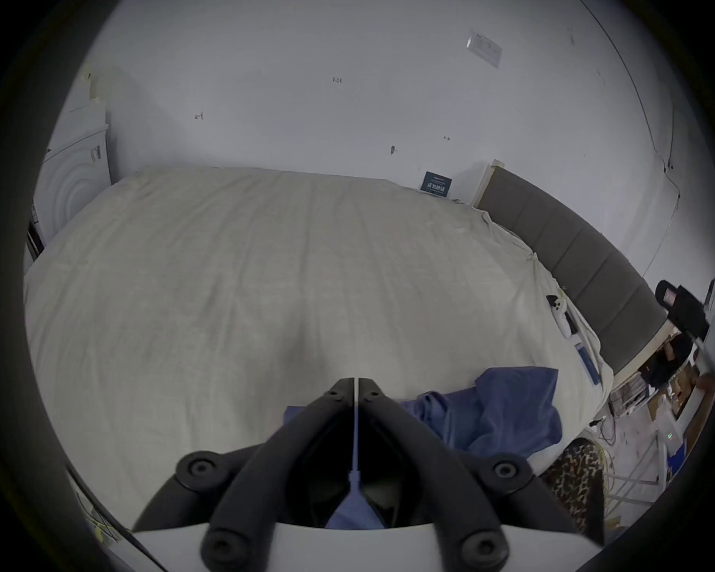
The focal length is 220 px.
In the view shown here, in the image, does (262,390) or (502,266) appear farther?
(502,266)

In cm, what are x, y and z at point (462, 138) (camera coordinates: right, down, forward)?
(56.6, -79.2, 90.5)

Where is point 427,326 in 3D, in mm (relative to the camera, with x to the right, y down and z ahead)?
(124, 71, 365)

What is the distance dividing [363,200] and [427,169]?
57.7 cm

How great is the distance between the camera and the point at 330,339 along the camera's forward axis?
30.1cm

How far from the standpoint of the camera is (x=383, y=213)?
66.7cm

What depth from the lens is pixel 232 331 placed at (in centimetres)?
26.4

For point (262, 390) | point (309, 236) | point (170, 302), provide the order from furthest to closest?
point (309, 236)
point (170, 302)
point (262, 390)

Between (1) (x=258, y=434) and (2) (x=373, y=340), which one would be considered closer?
(1) (x=258, y=434)

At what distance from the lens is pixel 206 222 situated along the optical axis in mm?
421

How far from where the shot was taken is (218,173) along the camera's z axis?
69.9cm

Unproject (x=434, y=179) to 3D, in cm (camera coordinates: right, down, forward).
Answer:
(43.1, -59.3, 107.1)

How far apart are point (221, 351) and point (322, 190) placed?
644 millimetres

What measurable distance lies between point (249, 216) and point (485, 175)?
1247mm

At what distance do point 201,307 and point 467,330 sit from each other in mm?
463

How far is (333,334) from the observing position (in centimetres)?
30.9

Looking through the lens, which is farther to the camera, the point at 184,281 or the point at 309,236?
the point at 309,236

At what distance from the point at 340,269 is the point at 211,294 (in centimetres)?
23.7

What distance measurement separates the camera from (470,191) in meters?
1.14

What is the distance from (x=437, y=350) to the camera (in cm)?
33.2

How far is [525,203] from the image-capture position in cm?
76.9

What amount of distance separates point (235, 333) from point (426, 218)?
696 millimetres

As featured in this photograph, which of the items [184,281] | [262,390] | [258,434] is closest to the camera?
[258,434]
